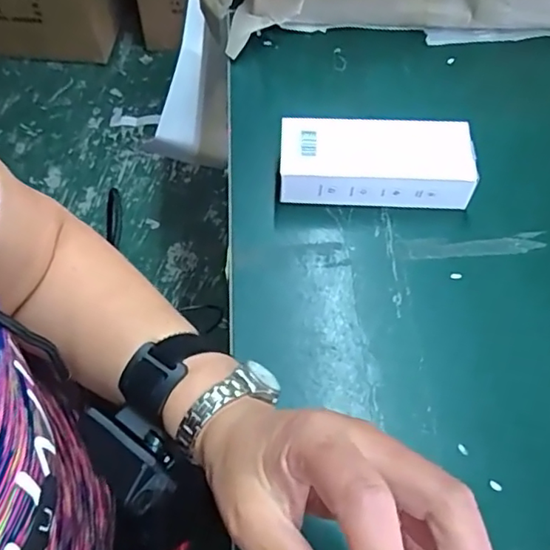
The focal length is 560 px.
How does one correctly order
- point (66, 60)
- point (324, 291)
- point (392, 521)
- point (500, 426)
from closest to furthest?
point (392, 521) < point (500, 426) < point (324, 291) < point (66, 60)

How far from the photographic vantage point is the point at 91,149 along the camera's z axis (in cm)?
154.3

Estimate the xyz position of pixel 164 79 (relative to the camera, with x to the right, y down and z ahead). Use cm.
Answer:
(-32.7, -57.8, 166.7)

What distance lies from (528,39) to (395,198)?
0.939 feet

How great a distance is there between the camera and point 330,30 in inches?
23.98

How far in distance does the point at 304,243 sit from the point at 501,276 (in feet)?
0.531

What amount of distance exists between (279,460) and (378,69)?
0.456m

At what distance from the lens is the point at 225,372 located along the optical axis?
0.317 meters

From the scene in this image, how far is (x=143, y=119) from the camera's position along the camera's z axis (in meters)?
1.598

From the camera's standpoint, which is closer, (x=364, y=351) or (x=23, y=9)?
(x=364, y=351)

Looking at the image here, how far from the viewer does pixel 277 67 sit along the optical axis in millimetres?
595

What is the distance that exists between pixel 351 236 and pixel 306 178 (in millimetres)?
63

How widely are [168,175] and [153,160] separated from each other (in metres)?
0.058

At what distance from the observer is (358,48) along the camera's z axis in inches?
23.54

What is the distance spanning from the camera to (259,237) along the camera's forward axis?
0.472 m

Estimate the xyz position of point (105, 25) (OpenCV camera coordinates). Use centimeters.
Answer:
(-48.5, -71.3, 161.0)

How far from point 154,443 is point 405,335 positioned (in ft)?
0.685

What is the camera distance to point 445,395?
0.407 m

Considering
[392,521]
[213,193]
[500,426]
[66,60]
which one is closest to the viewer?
[392,521]

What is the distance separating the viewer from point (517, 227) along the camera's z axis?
1.570ft

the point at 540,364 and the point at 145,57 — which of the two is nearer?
the point at 540,364

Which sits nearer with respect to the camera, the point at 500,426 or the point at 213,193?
the point at 500,426

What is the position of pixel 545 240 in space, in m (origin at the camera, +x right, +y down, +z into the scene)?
(0.229, -0.029, 0.475)
